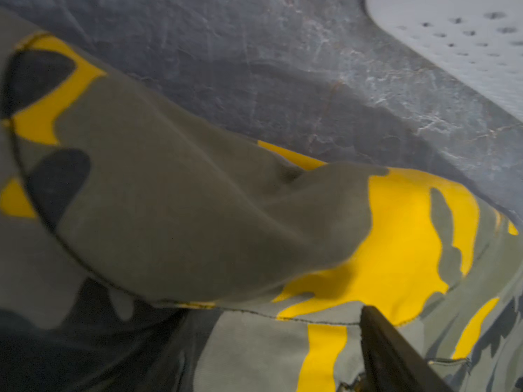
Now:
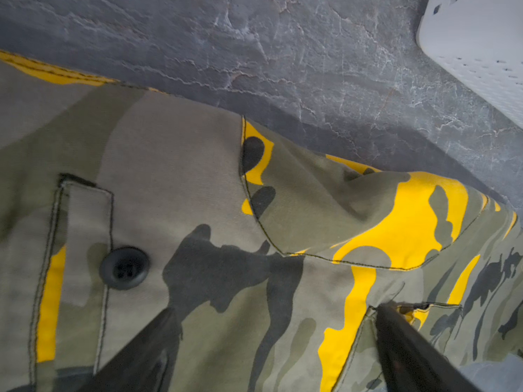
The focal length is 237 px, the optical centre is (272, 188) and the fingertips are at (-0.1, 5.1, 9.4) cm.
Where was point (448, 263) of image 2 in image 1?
[455, 308]
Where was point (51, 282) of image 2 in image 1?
out of view
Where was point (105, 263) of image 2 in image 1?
out of view
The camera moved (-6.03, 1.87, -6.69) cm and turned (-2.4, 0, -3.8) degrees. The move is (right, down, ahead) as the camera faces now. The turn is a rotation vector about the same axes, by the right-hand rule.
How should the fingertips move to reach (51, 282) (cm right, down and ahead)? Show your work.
Same point in image 1: out of view, so can't triangulate
Depth ~ 10.4 cm
Right of the camera ~ -9.8 cm
Down from the camera ~ 3.9 cm
Offset = (right, down, depth) - fingertips = (-9.8, 3.9, 10.4) - (-0.1, 5.1, 9.4) = (-9.7, -1.2, 1.0) cm
Would closing now pinch that exact spot? no
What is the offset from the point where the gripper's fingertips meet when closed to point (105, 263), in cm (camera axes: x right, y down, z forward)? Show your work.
Same point in image 1: out of view, so can't triangulate
Depth ~ 10.5 cm
Right of the camera ~ -7.4 cm
Down from the camera ~ 3.1 cm
Offset = (right, down, depth) - fingertips = (-7.4, 3.1, 10.5) - (-0.1, 5.1, 9.4) = (-7.3, -2.0, 1.1) cm
Would closing now pinch that exact spot? no
